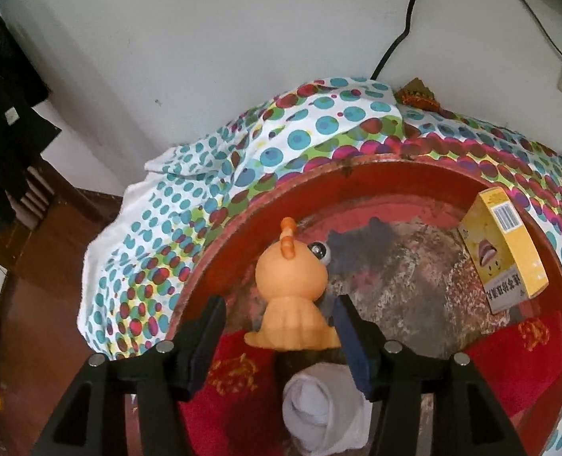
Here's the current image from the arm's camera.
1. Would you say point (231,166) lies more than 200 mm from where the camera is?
yes
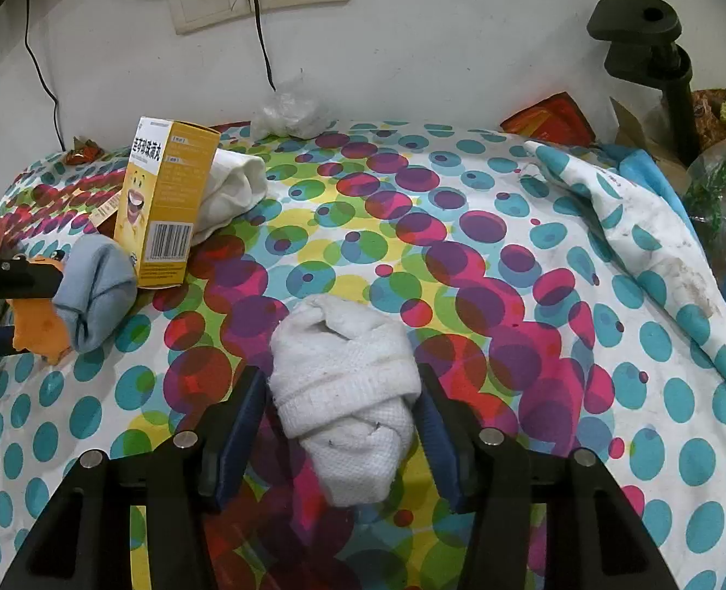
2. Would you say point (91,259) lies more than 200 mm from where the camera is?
no
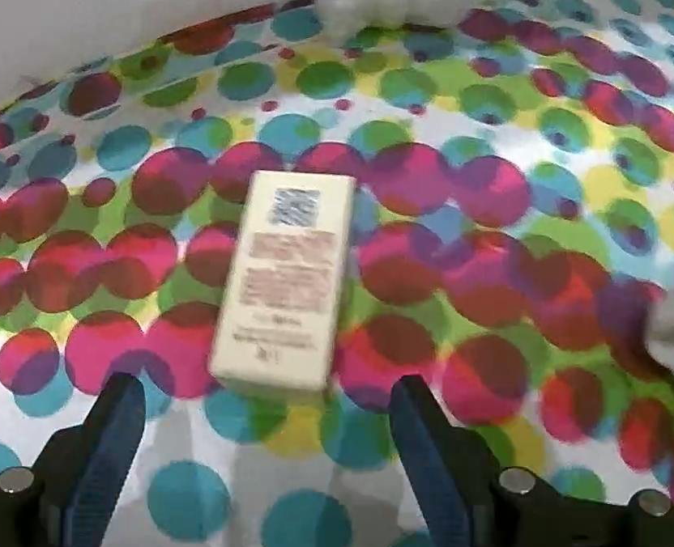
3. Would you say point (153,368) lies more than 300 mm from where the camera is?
no
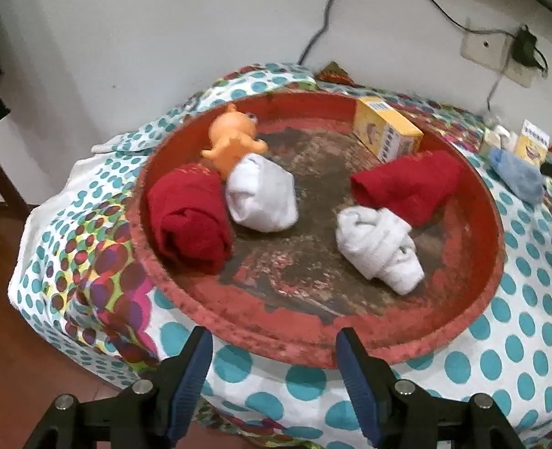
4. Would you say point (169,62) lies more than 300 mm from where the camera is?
yes
